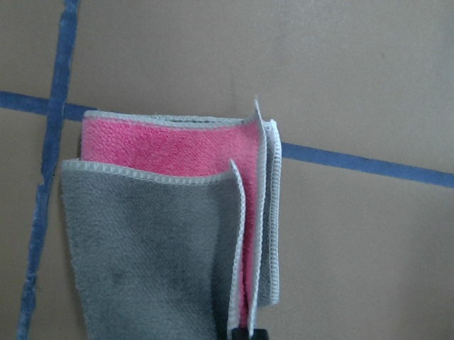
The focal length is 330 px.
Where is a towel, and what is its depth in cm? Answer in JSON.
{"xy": [157, 239], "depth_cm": 20.7}
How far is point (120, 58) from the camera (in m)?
0.207
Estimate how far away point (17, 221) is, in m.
0.206
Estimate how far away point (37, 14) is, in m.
0.199
